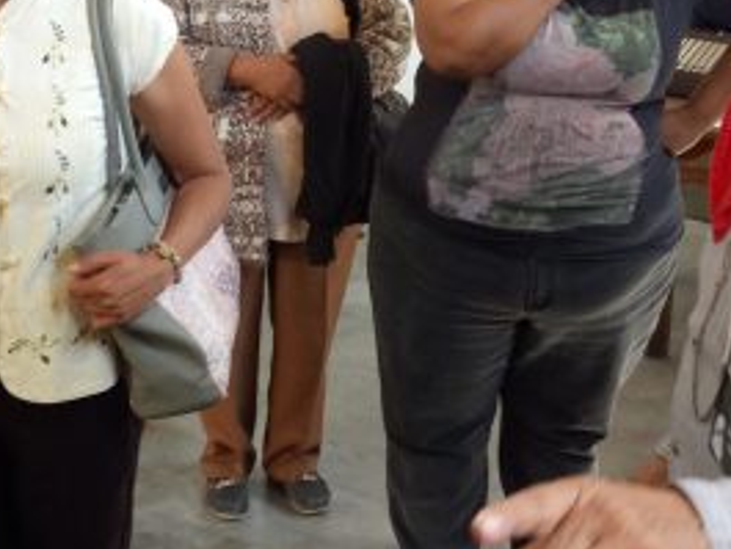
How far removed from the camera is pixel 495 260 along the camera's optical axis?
256 cm

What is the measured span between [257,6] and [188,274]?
1.17m

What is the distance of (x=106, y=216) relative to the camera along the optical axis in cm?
187

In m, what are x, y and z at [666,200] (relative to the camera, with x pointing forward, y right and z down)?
(2.68, 0.53, -0.13)

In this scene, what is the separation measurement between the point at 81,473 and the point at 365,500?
5.25 ft

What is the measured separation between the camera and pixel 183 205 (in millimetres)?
1996

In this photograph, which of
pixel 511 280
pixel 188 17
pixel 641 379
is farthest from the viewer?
pixel 641 379

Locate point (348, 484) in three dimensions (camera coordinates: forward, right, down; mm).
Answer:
(3548, -42, 497)

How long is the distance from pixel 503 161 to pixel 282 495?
125 cm

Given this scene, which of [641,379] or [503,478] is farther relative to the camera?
[641,379]

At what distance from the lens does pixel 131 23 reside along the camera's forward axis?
1.88 metres

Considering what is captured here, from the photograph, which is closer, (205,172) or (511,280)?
(205,172)

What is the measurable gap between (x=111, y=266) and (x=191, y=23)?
1305mm

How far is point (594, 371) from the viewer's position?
2.72m

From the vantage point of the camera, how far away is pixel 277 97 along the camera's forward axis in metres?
3.02

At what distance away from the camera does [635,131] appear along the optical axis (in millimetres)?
2540

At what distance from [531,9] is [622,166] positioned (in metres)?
0.35

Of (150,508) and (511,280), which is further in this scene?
(150,508)

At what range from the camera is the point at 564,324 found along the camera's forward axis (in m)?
2.63

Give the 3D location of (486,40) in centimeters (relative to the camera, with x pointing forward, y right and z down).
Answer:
(236, 19, -37)

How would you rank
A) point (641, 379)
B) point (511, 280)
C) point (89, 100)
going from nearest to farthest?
point (89, 100) → point (511, 280) → point (641, 379)

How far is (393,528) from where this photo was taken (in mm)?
3217

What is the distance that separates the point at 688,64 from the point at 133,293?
2.43 meters
